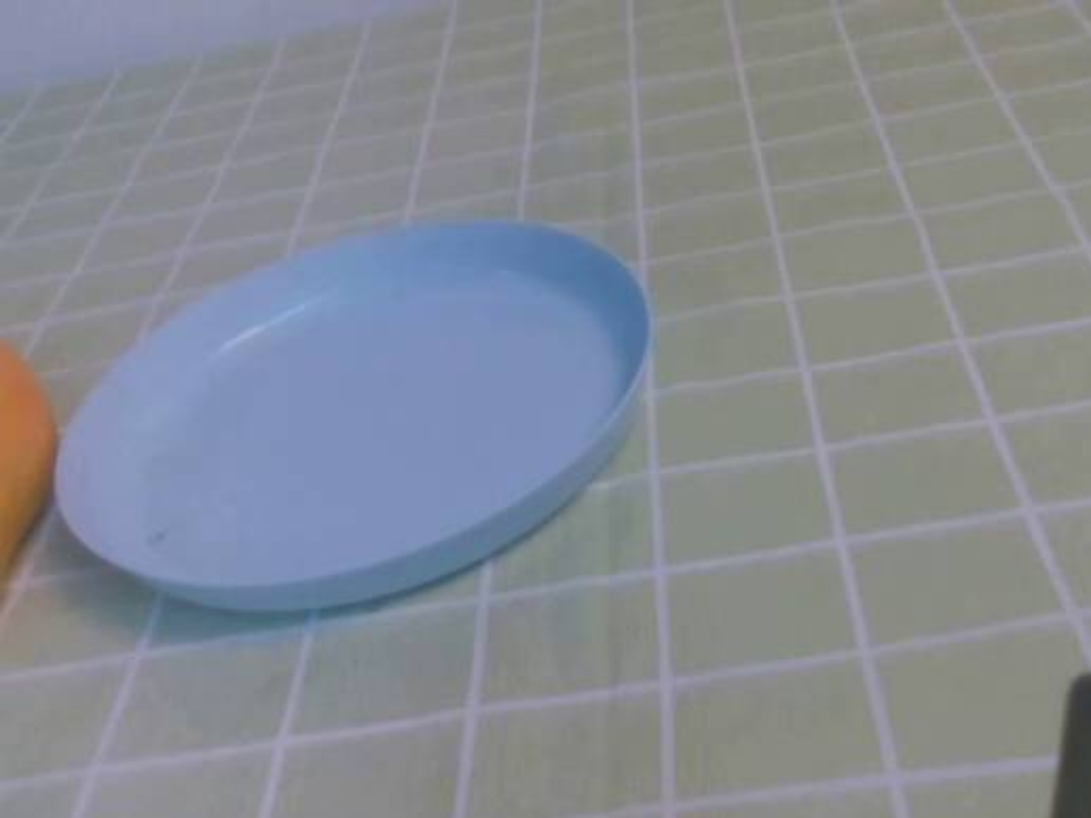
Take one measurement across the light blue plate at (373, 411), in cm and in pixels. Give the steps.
Real span ≈ 18.0 cm
Edges: (69, 528), (648, 311)
Apparent span = √((648 - 69)² + (528 - 311)²) = 618 px
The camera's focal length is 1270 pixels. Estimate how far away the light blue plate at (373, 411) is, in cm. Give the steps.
Depth = focal length × real span / apparent span = 1270 × 18.0 / 618 = 37.0 cm
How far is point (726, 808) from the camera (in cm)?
27.5
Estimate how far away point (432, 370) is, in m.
0.41
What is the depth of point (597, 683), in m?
0.31
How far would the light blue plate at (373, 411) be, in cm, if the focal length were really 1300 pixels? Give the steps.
Depth = focal length × real span / apparent span = 1300 × 18.0 / 618 = 37.9 cm
